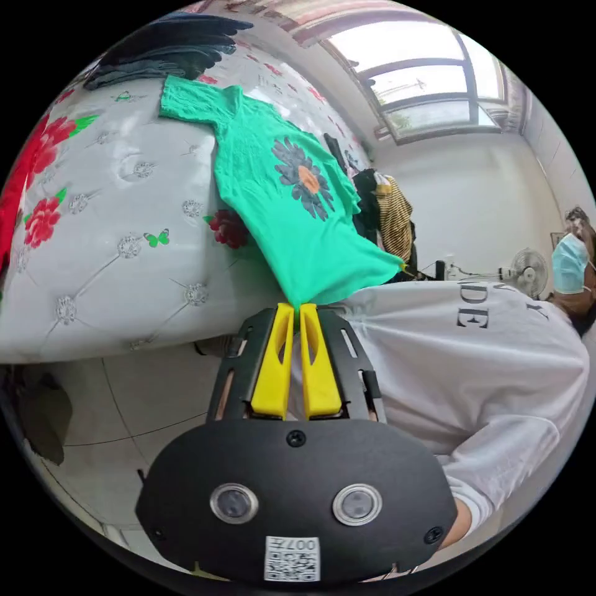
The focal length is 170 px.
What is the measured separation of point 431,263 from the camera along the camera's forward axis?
1.739 metres

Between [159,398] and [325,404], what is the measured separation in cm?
111.3

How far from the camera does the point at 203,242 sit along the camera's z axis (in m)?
0.240

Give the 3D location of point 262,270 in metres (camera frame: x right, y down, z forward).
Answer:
(-0.071, -0.061, 0.322)

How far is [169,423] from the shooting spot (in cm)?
68.9

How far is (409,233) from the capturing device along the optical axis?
951 millimetres

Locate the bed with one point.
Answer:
(124, 259)

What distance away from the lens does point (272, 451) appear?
0.042 meters

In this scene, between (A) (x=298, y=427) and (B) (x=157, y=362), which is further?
(B) (x=157, y=362)

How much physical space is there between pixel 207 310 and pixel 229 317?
0.137 ft

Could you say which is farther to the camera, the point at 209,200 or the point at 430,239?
the point at 430,239

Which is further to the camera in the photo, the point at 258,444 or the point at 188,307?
the point at 188,307

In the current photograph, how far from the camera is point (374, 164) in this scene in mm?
1859

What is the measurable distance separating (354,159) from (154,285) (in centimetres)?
153.5

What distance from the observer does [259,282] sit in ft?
1.030

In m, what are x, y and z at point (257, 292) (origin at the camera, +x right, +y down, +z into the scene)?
(-0.077, -0.021, 0.310)

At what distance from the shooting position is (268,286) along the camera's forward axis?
33.1 cm

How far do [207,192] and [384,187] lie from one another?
3.316ft
